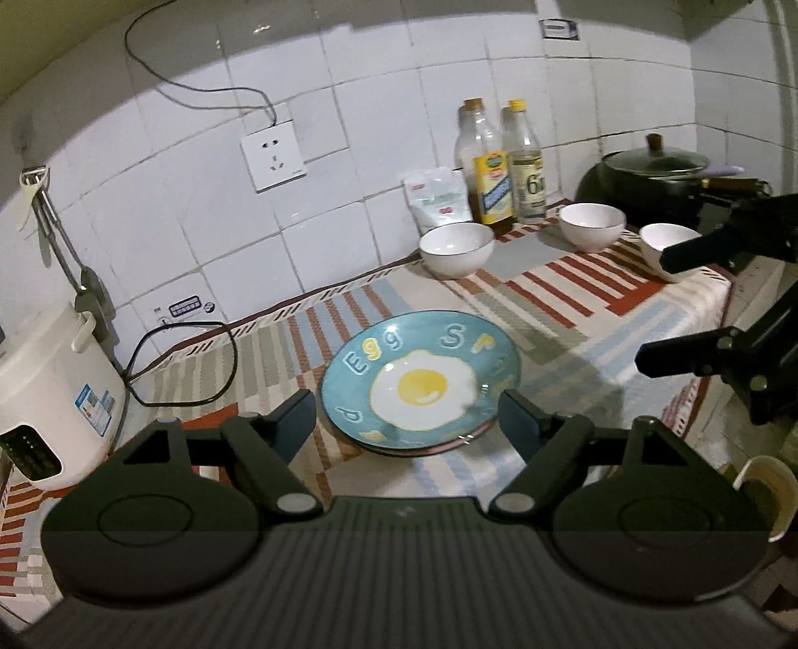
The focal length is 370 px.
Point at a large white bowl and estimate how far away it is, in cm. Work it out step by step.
Pixel: (455, 239)
Opposite edges: (422, 258), (494, 242)
Size in pixels = sqrt((494 - 422)^2 + (258 - 242)^2) = 74 px
Real size: about 11.3 cm
Depth = focal length * real size / size in pixels = 370 * 11.3 / 74 = 56.5 cm
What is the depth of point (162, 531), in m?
0.045
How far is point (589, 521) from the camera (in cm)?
5.0
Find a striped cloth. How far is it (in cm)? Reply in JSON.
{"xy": [577, 314], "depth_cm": 45.4}
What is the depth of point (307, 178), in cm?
57.1
